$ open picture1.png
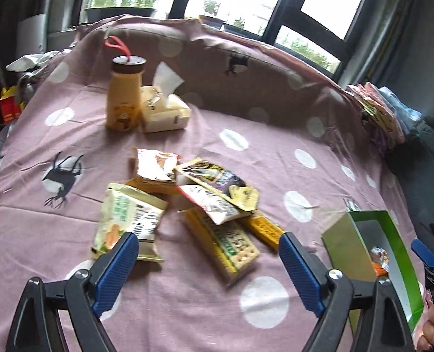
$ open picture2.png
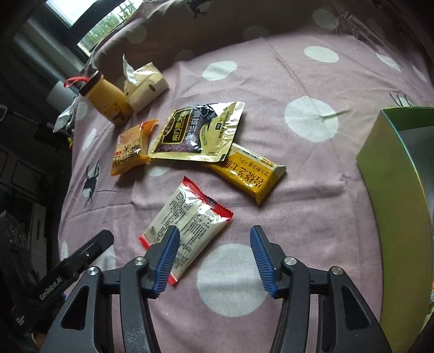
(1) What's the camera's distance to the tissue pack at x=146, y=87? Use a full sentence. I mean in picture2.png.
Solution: The camera's distance to the tissue pack at x=146, y=87 comes out to 268 mm.
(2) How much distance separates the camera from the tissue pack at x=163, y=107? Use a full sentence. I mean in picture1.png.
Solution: From where the picture was taken, the tissue pack at x=163, y=107 is about 336 mm away.
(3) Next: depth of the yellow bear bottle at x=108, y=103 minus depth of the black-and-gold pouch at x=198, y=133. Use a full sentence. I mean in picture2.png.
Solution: How much farther the yellow bear bottle at x=108, y=103 is than the black-and-gold pouch at x=198, y=133 from the camera: 66 mm.
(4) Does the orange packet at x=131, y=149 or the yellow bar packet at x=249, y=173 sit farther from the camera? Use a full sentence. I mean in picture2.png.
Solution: For the orange packet at x=131, y=149 versus the yellow bar packet at x=249, y=173, the deeper object is the orange packet.
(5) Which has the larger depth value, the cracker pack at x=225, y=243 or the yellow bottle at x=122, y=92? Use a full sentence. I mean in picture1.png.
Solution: Of the cracker pack at x=225, y=243 and the yellow bottle at x=122, y=92, the one sitting further away is the yellow bottle.
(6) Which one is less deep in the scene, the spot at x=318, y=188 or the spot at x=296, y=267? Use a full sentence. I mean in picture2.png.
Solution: Comparing the spot at x=318, y=188 with the spot at x=296, y=267, the nearer to the camera is the spot at x=296, y=267.
